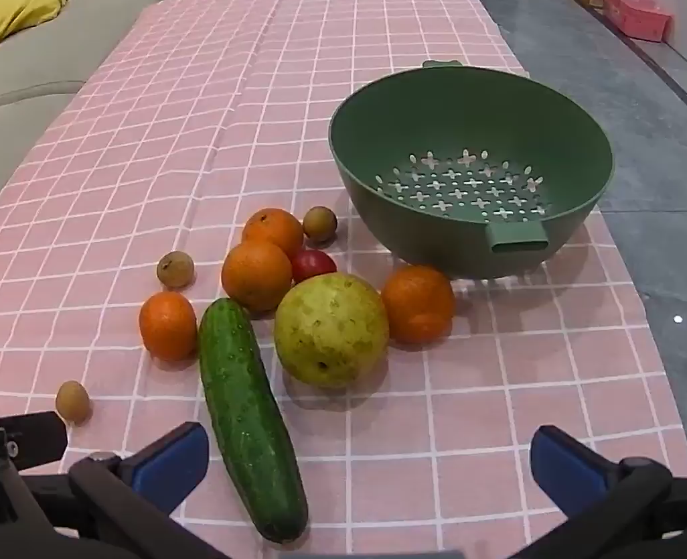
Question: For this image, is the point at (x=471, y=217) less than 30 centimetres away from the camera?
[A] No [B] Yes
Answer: [A] No

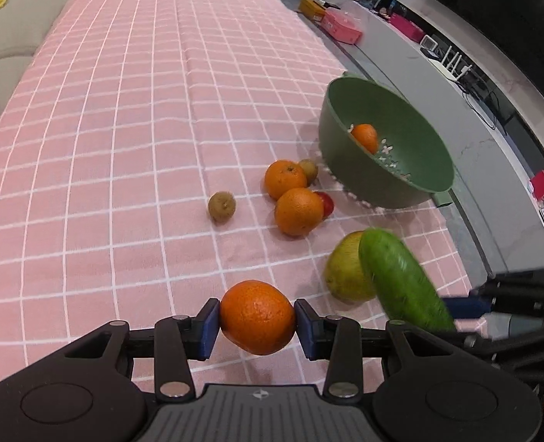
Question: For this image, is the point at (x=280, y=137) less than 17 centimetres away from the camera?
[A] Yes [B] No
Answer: [B] No

